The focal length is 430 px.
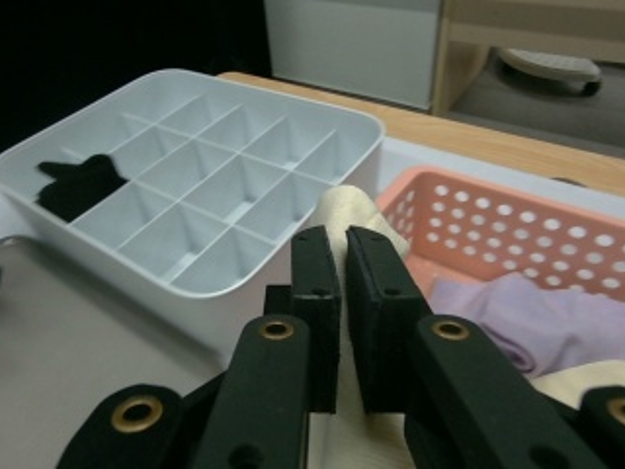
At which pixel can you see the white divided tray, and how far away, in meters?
(180,176), 0.424 meters

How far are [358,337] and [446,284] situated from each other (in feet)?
0.82

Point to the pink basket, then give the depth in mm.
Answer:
(590,243), 271 mm

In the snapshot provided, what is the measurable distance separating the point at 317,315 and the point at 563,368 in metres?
0.24

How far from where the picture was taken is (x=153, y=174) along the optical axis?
0.40 m

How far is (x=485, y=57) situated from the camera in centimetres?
184.0

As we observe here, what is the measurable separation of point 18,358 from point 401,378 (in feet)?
1.14

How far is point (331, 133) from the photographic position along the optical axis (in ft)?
1.33

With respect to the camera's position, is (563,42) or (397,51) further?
(397,51)

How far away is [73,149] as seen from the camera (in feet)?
1.44

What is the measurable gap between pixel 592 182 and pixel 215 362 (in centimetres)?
40.5

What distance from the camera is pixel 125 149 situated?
42.8 cm

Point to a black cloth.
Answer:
(83, 184)

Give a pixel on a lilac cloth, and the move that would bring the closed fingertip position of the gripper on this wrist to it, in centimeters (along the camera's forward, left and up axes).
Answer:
(532, 317), offset (15.0, -12.9, -4.2)

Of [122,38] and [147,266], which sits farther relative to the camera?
[122,38]

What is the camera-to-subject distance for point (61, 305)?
351 millimetres

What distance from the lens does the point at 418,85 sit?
1.52 metres

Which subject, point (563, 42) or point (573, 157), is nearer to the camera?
point (573, 157)

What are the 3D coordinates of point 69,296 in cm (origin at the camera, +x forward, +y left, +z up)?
(35.8, 21.1, -5.3)

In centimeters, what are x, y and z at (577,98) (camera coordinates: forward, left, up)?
(162.4, -99.7, 51.2)

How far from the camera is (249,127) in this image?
475 millimetres
